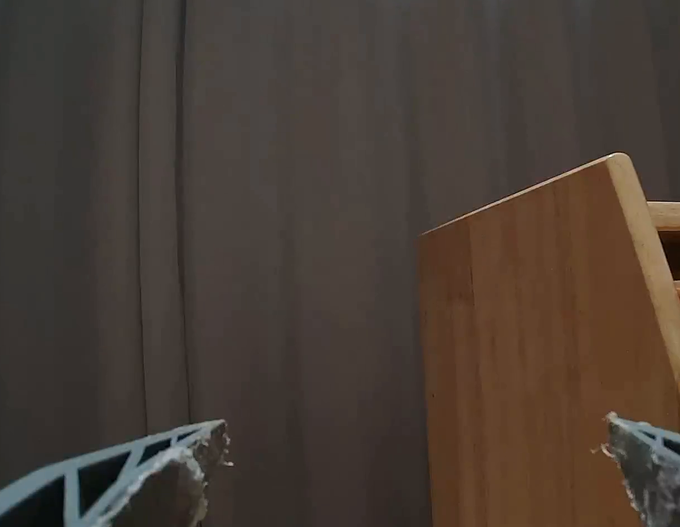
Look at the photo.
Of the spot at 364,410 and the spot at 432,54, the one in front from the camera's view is the spot at 364,410.
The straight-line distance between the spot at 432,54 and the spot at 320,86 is 10.3 in.
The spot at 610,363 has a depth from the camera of 8.5 in.
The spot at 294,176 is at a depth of 40.7 in.
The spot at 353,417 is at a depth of 38.5 in.
